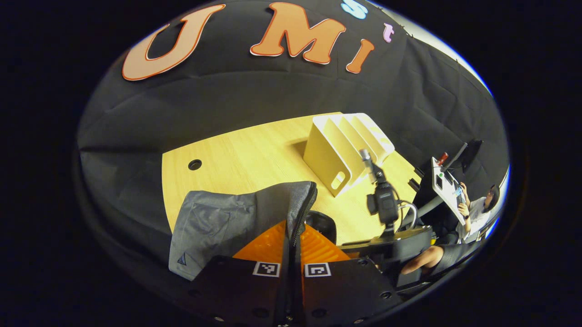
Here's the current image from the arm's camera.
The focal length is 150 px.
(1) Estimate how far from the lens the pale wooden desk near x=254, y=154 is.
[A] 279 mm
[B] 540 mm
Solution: [B]
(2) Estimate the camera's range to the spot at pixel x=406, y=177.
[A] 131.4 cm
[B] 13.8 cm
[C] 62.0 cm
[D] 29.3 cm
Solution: [C]
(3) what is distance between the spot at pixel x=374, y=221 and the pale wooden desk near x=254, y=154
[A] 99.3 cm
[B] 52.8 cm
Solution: [B]
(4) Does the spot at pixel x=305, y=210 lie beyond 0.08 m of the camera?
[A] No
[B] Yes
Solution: [B]
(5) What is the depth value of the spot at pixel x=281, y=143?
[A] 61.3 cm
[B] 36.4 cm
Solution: [A]
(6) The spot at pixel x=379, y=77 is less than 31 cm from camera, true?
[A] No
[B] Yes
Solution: [A]
